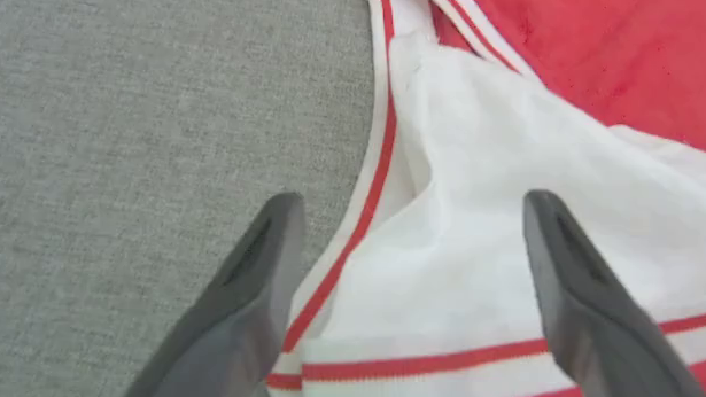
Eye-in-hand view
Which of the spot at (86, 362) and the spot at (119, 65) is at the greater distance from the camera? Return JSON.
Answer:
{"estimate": "spot at (119, 65)"}
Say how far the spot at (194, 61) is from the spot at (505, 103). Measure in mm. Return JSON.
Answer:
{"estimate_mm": 101}
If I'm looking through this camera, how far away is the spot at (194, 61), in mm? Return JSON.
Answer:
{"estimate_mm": 183}
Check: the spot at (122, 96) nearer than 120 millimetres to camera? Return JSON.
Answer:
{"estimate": false}
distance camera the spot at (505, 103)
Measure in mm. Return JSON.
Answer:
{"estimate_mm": 147}
